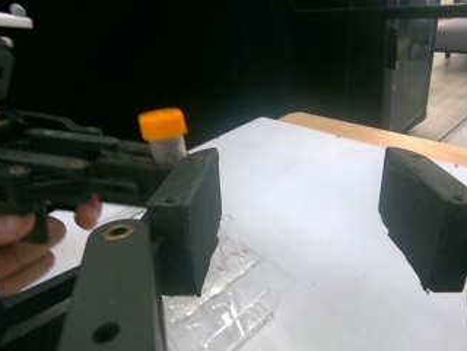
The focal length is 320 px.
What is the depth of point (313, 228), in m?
0.371
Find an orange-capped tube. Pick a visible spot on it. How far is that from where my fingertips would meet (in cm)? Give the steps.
Where the fingertips would meet: pixel (303, 194), depth: about 11.2 cm
Orange-capped tube: pixel (161, 122), depth: about 15.0 cm
Forward = object depth - fingertip depth = 15.0 - 11.2 = 3.8 cm
Right of the fingertips: about -6.4 cm
Down from the fingertips: about -3.2 cm
Straight-line distance = sqrt(forward^2 + right^2 + down^2) = sqrt(3.8^2 + (-6.4)^2 + (-3.2)^2) = 8.1 cm
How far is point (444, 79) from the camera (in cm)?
306.3
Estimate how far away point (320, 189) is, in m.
0.438
